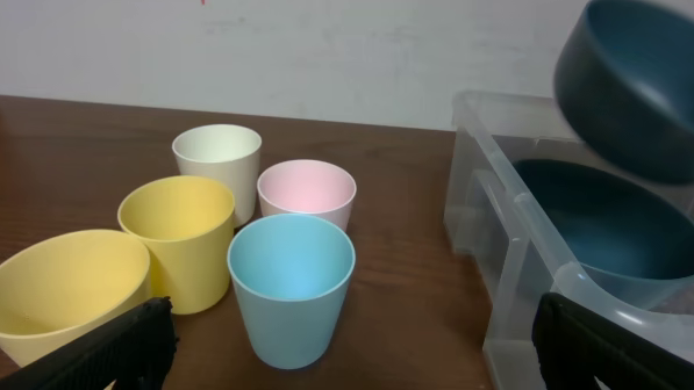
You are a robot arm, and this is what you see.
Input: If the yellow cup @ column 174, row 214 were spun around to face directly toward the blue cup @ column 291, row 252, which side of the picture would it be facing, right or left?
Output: right
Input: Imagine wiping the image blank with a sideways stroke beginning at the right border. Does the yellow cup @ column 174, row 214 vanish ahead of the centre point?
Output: no
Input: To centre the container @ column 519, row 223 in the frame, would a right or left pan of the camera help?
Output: right
